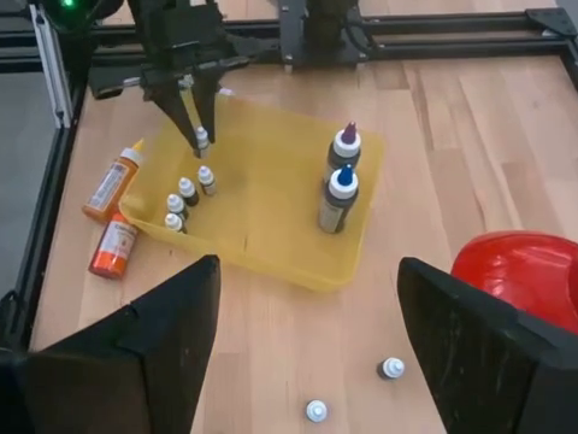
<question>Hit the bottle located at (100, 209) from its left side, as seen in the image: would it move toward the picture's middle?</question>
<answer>yes</answer>
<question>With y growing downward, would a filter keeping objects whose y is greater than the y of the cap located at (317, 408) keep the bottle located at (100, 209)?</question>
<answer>no</answer>
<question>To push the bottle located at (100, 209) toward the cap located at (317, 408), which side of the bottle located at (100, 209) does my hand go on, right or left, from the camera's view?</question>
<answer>left</answer>
